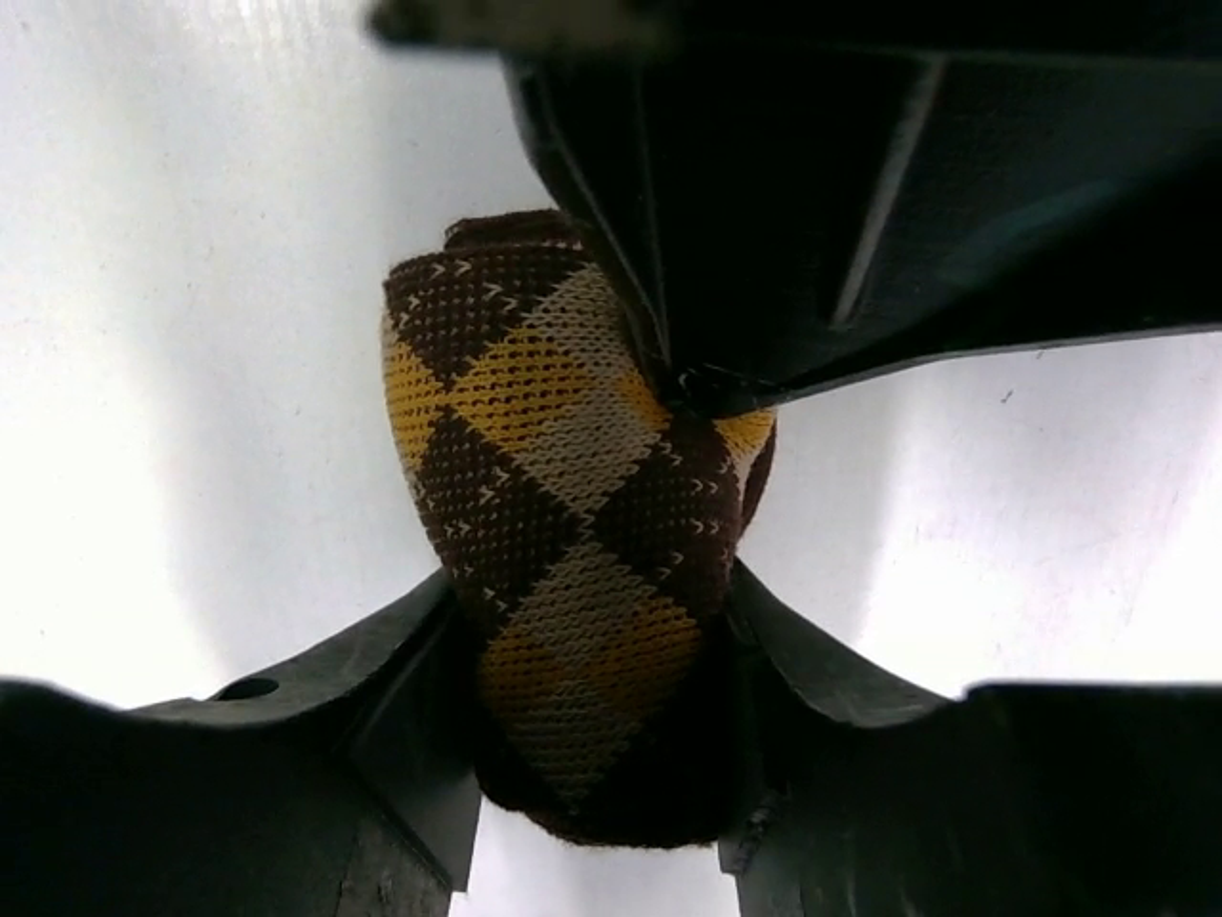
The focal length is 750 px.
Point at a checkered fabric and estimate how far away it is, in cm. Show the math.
Position in the image: (587, 511)
Edge pixels: (531, 212), (688, 841)
Apparent size = √((688 - 531)² + (841 - 212)²) = 648 px
Real size ≈ 9.0 cm
Distance from the camera = focal length × real size / apparent size = 750 × 9.0 / 648 = 10.4 cm
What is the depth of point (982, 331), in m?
0.073
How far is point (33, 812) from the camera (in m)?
0.033
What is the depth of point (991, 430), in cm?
15.5
